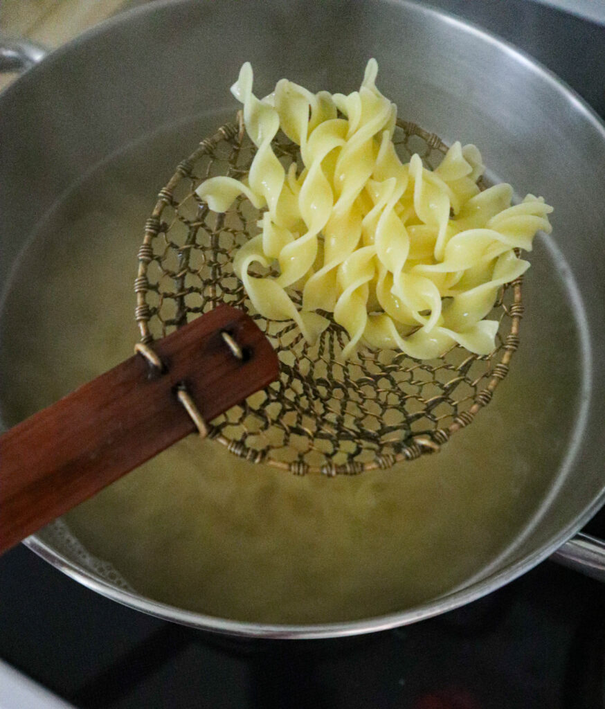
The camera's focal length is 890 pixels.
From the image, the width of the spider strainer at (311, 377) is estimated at 13.0 cm.
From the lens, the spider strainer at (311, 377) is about 30.8 cm away.
